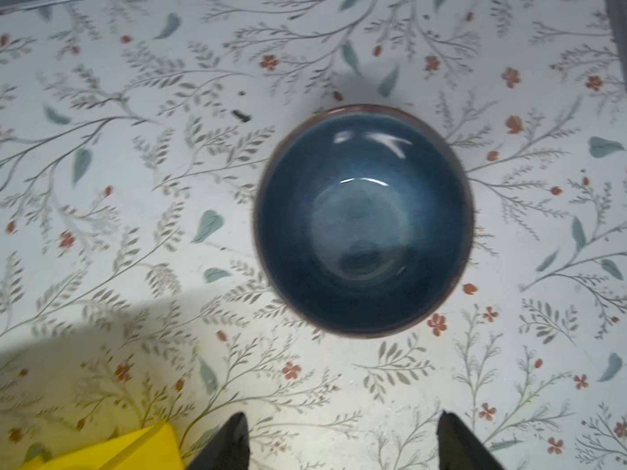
Which way is the blue bowl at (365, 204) from the fingertips, left or right, and how far? Give it in inches. Answer: 0.8in to the right
Where along the depth axis is the blue bowl, counting from the camera? Give it in inches. Answer: 10.0in
